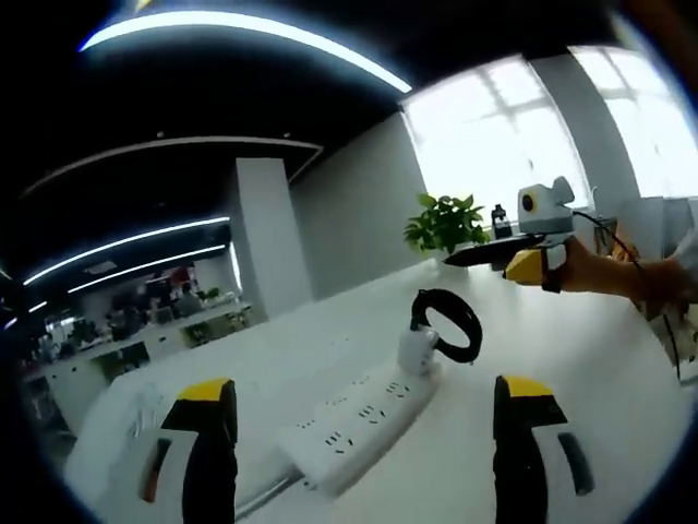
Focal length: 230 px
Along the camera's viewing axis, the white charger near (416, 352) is 24 centimeters out.
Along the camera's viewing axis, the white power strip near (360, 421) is 18 centimeters out.
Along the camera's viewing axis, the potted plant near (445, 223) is 87 centimeters out.
